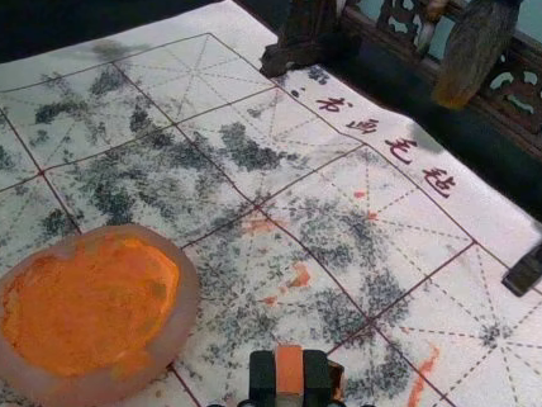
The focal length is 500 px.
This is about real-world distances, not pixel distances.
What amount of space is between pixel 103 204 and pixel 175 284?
90mm

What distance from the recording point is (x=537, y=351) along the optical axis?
0.26m

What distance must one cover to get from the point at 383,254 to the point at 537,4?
0.25 m

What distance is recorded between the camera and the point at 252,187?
330 millimetres

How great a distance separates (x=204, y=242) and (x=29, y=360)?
11.3 centimetres

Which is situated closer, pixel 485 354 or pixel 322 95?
pixel 485 354

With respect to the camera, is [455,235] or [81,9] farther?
[81,9]

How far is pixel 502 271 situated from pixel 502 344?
5.1 cm

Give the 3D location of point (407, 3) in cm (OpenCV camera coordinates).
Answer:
(9.6, -14.1, 35.1)

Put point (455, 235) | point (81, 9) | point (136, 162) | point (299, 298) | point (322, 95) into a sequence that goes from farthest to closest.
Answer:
point (81, 9)
point (322, 95)
point (136, 162)
point (455, 235)
point (299, 298)

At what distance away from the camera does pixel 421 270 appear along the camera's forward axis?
11.56 inches

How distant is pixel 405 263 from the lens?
11.65 inches

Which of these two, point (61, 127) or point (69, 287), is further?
point (61, 127)

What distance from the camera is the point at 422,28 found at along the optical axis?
32.4 centimetres

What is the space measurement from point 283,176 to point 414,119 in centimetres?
12.5

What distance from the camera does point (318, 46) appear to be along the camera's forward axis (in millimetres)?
425

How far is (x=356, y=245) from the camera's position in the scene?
11.79 inches

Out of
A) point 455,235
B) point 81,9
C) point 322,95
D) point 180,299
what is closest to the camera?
point 180,299

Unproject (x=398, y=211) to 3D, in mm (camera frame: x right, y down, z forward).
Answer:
(82, 5, 322)

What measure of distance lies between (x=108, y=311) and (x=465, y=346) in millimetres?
183

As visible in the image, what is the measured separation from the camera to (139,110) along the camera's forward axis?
0.37 m

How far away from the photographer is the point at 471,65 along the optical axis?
28.5 centimetres

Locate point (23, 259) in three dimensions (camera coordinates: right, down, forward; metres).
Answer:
(-0.138, 0.031, 0.275)
